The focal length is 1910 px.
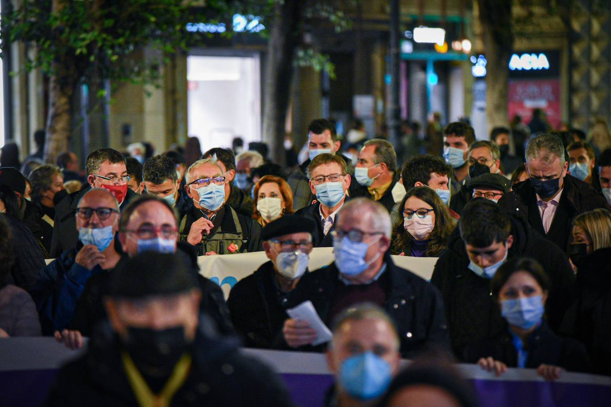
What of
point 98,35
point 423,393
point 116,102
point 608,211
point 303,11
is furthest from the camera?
point 116,102

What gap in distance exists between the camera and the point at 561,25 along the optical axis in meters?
60.7

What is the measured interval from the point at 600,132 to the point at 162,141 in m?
17.3

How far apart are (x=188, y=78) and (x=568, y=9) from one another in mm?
14954

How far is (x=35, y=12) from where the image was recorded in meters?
27.6

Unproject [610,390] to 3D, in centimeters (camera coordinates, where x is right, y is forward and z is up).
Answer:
(140, 878, -86)

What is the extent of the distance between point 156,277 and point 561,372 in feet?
9.89

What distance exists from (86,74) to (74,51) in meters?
1.38

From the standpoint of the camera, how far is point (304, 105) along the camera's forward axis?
50.4 meters

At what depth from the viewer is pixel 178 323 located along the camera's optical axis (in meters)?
6.38

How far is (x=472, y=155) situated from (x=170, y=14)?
9196 mm

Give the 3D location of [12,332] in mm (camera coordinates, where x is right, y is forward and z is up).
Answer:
(-1542, 10070, -676)

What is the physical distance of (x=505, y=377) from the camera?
356 inches

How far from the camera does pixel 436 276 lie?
37.4ft

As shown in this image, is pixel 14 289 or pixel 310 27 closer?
pixel 14 289

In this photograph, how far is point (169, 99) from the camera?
44771 millimetres

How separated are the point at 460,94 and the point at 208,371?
54.4 metres

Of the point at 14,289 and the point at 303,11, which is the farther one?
the point at 303,11

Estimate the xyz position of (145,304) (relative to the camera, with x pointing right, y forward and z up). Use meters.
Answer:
(-0.53, 6.37, -0.33)

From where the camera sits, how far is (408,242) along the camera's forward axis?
13.8 m

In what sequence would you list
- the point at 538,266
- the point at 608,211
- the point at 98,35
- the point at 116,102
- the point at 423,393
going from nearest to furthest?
the point at 423,393
the point at 538,266
the point at 608,211
the point at 98,35
the point at 116,102

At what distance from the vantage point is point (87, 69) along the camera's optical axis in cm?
2954

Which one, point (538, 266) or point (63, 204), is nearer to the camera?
point (538, 266)
